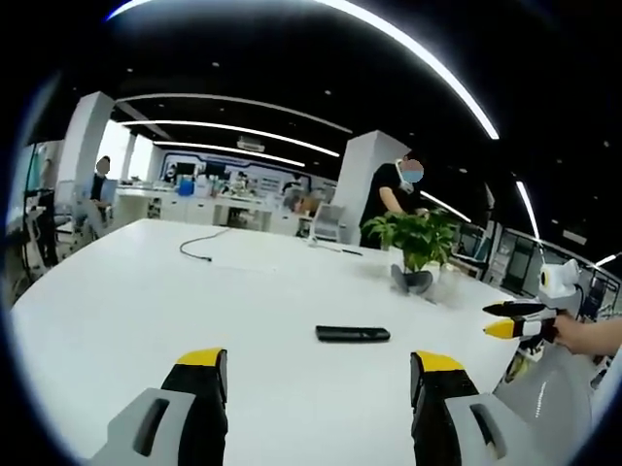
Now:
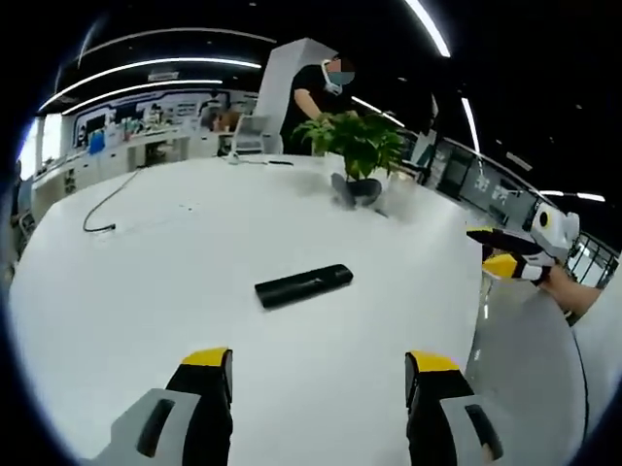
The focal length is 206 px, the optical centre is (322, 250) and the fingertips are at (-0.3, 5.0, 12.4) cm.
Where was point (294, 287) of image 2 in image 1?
[344, 335]
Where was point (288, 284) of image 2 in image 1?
[341, 331]
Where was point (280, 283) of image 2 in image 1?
[335, 329]
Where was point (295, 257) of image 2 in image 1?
[351, 319]
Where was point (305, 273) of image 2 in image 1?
[356, 328]
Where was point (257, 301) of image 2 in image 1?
[314, 336]
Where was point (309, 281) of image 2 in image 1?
[357, 333]
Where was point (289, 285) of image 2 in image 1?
[341, 332]
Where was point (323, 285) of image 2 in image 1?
[366, 338]
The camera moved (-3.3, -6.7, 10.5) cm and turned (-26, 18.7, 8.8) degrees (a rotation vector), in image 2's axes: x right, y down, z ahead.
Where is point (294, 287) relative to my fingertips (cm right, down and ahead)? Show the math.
Match in image 1: (344, 335)
Lens distortion: too large to triangulate
Depth by eye ≈ 27.9 cm
Right of the camera = (x − centre x) × depth ÷ focal length = (294 − 322) × 27.9 ÷ 206 = -3.8 cm
Down from the camera = (y − centre y) × depth ÷ focal length = (287 − 250) × 27.9 ÷ 206 = 5.0 cm
Offset = (right, down, depth) − fingertips = (-3.8, 5.0, 27.9) − (-0.3, 5.0, 12.4) = (-3.5, 0.0, 15.5) cm
Between the fingers? no
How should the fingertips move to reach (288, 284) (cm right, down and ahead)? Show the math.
Match in image 1: (341, 331)
Lens distortion: too large to triangulate
Depth by eye ≈ 28.0 cm
Right of the camera = (x − centre x) × depth ÷ focal length = (288 − 322) × 28.0 ÷ 206 = -4.6 cm
Down from the camera = (y − centre y) × depth ÷ focal length = (284 − 250) × 28.0 ÷ 206 = 4.6 cm
Offset = (right, down, depth) − fingertips = (-4.6, 4.6, 28.0) − (-0.3, 5.0, 12.4) = (-4.3, -0.4, 15.6) cm
Between the fingers? no
